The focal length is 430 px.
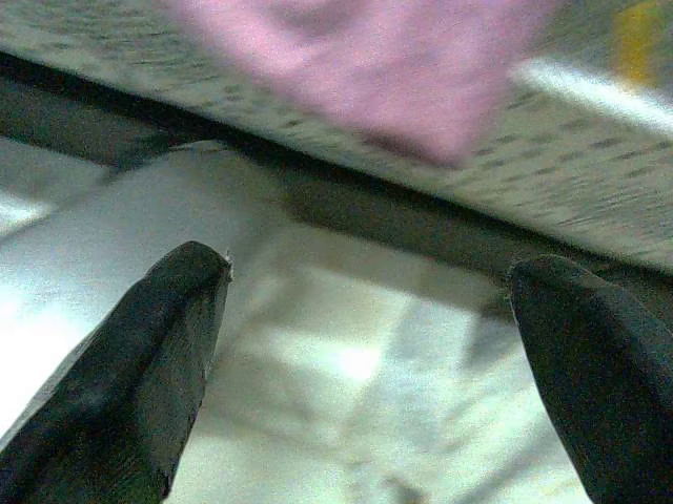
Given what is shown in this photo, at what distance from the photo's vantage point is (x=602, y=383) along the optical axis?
0.07 m

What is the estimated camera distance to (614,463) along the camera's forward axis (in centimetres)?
6.6

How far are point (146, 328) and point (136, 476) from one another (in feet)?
0.07

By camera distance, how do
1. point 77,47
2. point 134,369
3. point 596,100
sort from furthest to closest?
point 77,47
point 596,100
point 134,369

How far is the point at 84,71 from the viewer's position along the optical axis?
25.1 centimetres

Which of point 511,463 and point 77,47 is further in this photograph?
point 511,463

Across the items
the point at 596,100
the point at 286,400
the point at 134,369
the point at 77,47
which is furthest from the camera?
the point at 286,400

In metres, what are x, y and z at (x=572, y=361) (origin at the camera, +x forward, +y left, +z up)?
(0.075, -0.041, -0.020)

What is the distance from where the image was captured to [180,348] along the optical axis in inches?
2.76

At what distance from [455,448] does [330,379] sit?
16.6 centimetres

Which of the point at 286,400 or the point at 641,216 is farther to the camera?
the point at 286,400

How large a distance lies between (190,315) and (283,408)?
42.8 centimetres

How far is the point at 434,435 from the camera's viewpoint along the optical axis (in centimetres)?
49.0

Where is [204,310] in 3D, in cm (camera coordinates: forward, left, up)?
(8.2, 2.5, -1.2)

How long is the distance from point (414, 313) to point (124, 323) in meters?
0.46

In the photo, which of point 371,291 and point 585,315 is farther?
point 371,291

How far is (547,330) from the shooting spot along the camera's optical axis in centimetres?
8.4

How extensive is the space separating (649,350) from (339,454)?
18.21 inches

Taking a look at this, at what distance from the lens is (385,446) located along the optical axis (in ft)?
1.57

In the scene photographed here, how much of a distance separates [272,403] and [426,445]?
18.0cm

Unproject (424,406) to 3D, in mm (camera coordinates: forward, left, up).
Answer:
(492, -99, -181)

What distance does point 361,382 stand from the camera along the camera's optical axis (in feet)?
1.59

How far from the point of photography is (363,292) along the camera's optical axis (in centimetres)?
49.8
